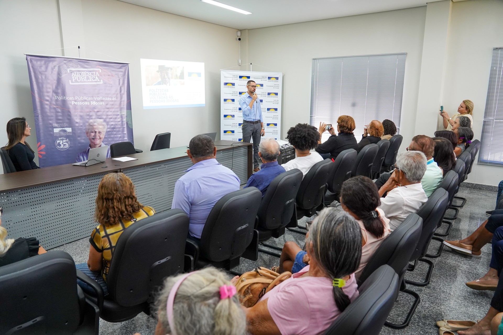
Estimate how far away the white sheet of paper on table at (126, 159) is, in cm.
379.1
